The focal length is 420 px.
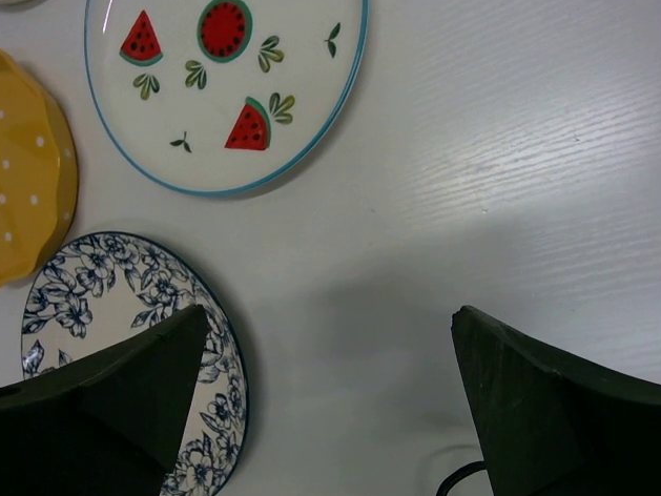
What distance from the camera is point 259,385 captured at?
0.935 feet

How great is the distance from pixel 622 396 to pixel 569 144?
178 mm

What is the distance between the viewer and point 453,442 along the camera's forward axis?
0.242 m

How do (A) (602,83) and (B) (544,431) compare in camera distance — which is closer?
(B) (544,431)

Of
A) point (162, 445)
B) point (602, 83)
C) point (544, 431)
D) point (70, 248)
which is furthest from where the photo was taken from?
point (70, 248)

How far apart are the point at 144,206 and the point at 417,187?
200 millimetres

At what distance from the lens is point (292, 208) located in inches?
10.42

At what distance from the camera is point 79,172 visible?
1.074ft

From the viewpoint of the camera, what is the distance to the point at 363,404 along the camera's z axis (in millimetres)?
260

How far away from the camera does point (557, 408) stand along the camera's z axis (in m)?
0.080

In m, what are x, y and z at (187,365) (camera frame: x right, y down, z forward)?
(-0.045, 0.037, 0.129)

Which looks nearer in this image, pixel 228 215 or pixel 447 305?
pixel 447 305

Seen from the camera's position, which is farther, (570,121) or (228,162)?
(228,162)

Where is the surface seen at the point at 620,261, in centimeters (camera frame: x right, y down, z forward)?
(14.6, 0.7, 20.4)

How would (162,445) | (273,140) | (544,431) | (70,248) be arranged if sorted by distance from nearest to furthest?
1. (544,431)
2. (162,445)
3. (273,140)
4. (70,248)

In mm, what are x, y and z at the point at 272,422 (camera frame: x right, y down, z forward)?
(-40, 121, 284)

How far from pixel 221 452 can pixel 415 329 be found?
0.169 metres

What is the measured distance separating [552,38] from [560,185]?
74mm

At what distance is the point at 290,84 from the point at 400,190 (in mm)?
95

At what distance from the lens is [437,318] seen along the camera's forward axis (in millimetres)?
239

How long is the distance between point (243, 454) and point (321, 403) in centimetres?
7.5

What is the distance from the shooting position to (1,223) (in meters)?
0.357

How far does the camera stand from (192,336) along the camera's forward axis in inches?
5.25
